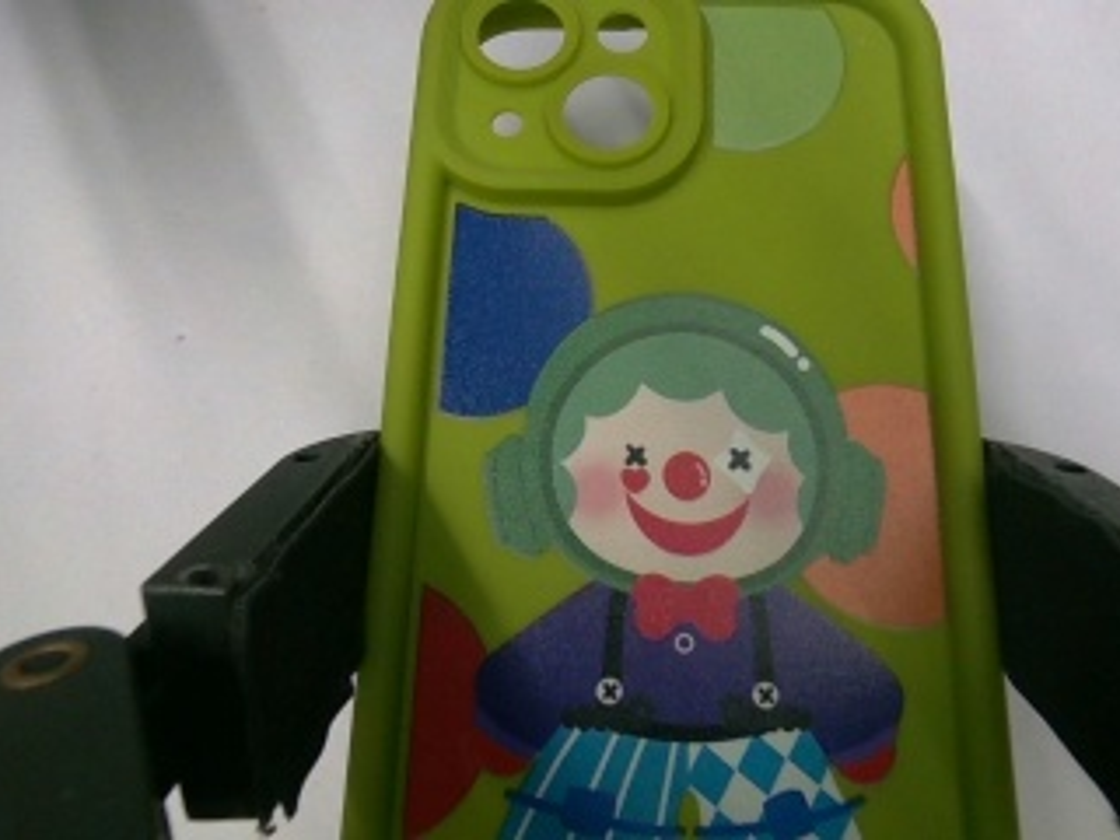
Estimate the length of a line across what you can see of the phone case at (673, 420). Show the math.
Actual span ≈ 6.4 cm
Endpoints: (386, 420), (974, 420)
Apparent span = 974 - 386 = 588 px
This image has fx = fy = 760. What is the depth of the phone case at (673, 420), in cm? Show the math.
Depth = focal length × actual span / apparent span = 760 × 6.4 / 588 = 8.3 cm
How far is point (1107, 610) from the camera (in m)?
0.07
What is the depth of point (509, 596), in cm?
8.0
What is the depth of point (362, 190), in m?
0.14
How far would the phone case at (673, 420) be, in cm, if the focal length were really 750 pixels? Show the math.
Depth = focal length × actual span / apparent span = 750 × 6.4 / 588 = 8.2 cm
